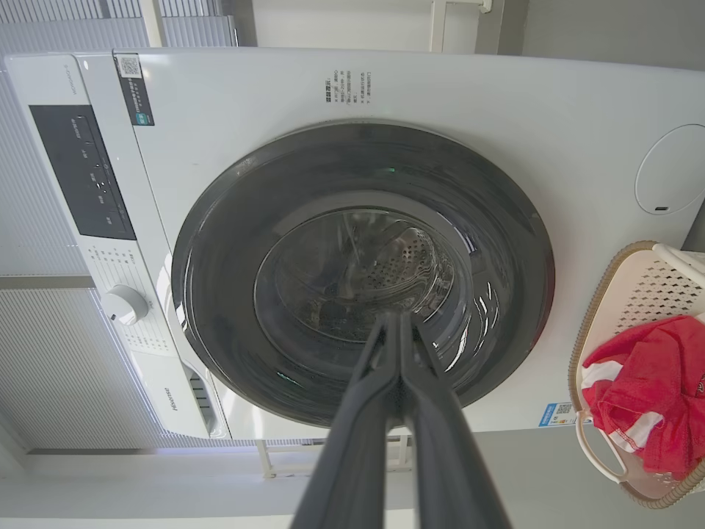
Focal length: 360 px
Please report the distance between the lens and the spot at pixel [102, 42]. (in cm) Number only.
87.4
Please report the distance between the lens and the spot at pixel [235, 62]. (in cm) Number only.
32.5
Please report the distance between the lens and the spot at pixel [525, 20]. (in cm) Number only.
78.7
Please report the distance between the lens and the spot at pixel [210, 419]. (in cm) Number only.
59.7
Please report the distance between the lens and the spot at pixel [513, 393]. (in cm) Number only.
54.4
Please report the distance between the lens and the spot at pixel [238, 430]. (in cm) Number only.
60.7
